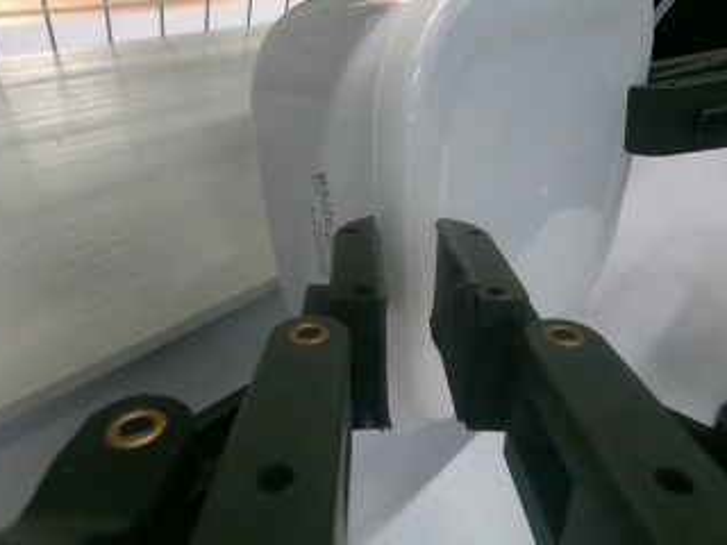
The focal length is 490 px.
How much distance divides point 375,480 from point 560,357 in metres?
0.118

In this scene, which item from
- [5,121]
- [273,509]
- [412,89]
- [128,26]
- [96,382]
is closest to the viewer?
[273,509]

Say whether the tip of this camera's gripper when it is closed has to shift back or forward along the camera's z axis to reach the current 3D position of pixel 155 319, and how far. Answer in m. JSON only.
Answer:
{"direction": "forward", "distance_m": 0.054}

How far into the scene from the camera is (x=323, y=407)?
60 millimetres

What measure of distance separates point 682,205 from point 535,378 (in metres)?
0.335

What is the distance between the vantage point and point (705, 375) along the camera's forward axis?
24.3 cm

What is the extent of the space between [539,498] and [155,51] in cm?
26.2

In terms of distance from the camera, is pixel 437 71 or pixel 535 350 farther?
pixel 437 71

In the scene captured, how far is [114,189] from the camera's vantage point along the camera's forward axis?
0.628ft

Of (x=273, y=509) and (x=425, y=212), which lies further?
(x=425, y=212)

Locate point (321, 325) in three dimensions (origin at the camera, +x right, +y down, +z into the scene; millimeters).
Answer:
(-6, 8, 76)

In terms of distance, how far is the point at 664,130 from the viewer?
0.541 ft

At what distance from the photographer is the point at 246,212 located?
0.664 ft

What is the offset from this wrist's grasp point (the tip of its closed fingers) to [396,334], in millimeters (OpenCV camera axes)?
(-5, 13, 6)

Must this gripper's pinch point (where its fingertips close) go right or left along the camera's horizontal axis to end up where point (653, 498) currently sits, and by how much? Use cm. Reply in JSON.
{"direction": "right", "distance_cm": 1.7}

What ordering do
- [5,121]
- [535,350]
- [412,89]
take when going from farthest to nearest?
1. [5,121]
2. [412,89]
3. [535,350]

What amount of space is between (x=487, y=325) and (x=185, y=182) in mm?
160

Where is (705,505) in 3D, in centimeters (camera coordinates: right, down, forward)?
(3.4, 2.3, 4.8)

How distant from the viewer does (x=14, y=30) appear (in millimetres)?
230

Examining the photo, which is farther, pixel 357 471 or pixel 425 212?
pixel 357 471

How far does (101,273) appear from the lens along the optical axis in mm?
169

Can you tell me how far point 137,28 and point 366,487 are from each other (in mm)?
258

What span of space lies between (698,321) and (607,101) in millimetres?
167

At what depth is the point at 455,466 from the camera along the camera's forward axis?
0.180 meters

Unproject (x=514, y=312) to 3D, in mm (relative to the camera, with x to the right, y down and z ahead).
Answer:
(25, 7, 80)

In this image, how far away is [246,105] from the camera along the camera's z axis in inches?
9.53

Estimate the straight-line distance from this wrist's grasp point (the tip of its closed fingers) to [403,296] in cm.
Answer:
0.5
